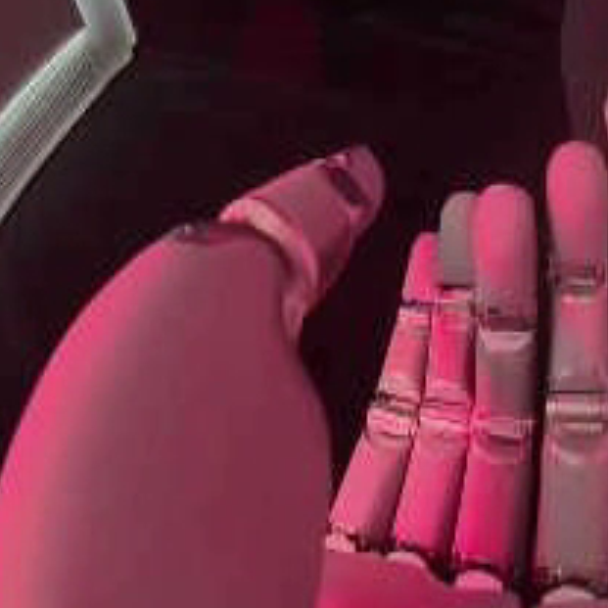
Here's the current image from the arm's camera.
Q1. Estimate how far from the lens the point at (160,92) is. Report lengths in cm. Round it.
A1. 104 cm

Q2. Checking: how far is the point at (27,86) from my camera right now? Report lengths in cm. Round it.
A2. 103 cm

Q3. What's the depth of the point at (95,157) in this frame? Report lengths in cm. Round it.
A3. 101 cm

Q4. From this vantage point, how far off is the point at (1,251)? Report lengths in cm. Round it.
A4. 98 cm

